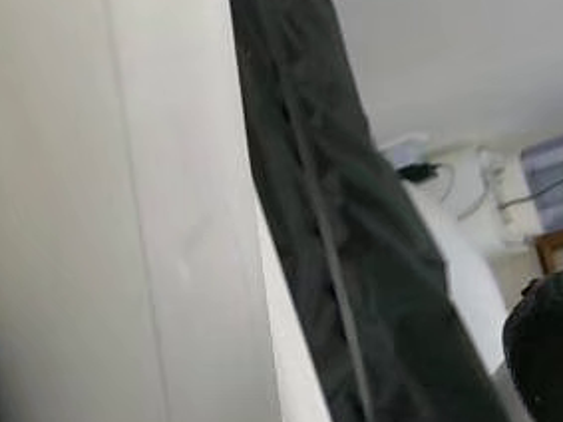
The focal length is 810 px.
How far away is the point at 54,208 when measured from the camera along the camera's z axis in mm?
72

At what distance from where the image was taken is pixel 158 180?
7.3 centimetres

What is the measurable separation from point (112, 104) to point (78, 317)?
2.0 cm

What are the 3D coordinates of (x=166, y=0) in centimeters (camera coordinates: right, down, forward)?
(-1.0, -1.9, 7.2)

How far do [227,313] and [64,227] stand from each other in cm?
1.8

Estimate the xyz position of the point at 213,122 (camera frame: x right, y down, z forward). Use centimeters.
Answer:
(-0.6, -0.8, 7.6)

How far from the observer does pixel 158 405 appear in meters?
0.077

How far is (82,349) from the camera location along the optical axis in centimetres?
7.5

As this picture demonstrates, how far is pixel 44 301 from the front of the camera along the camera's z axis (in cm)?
7.4

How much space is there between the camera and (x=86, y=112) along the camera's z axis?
7.1cm

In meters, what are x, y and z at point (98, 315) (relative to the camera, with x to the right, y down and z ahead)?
(-0.017, 0.010, 0.074)

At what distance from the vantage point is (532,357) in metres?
0.095

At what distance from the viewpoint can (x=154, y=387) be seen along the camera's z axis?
7.6cm

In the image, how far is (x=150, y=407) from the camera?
0.251 feet

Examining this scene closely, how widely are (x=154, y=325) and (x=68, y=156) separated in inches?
0.69
